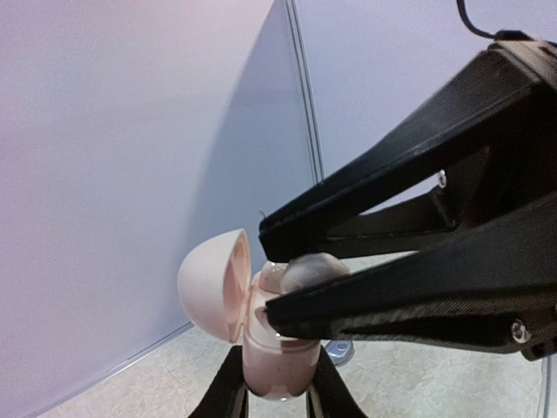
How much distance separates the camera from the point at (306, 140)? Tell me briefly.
Depth: 98.9 centimeters.
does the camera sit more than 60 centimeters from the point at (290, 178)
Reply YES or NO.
YES
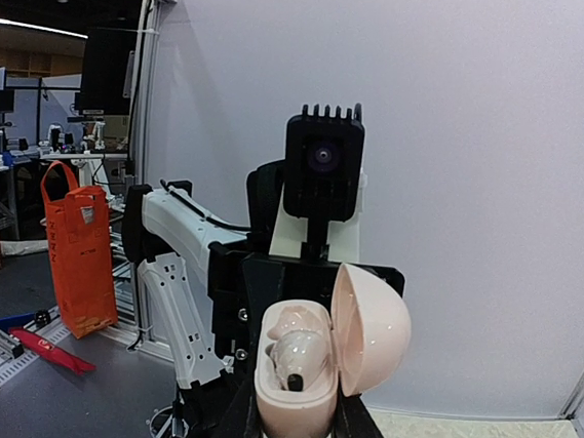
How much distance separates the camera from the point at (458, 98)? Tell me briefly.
Depth: 48.6 centimeters.
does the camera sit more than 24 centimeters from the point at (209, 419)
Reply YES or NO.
YES
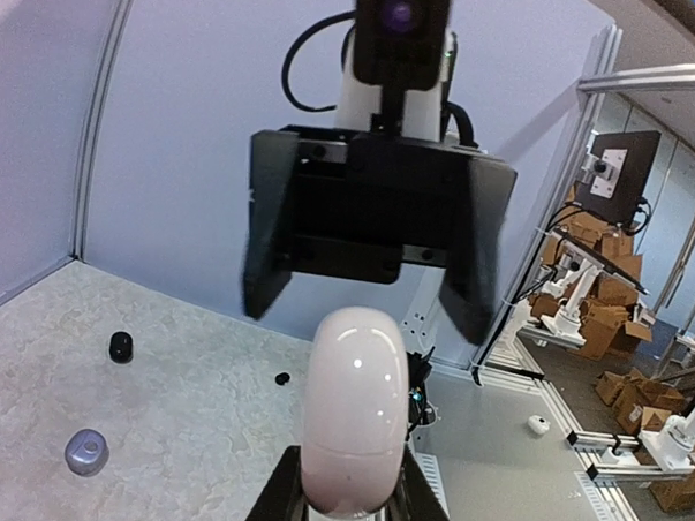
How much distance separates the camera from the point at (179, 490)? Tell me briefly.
Depth: 39.6 centimeters.
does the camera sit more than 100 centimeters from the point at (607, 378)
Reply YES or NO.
YES
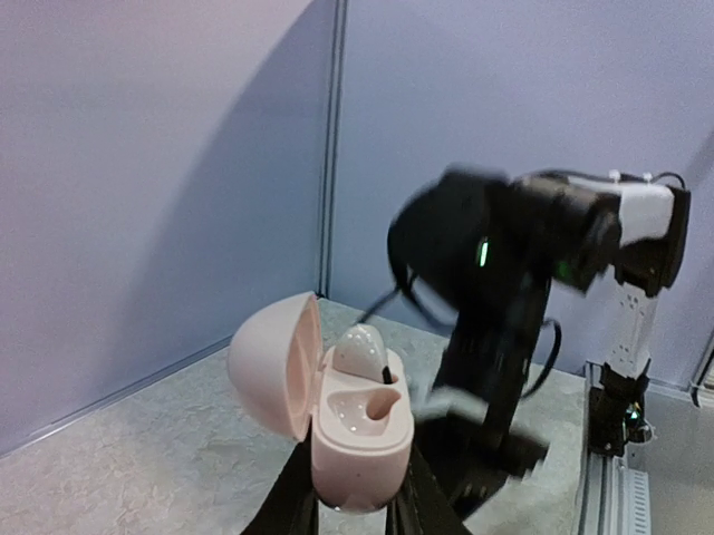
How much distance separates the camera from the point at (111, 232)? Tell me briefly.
Depth: 52.6 centimeters.
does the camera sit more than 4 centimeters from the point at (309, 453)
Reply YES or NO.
YES
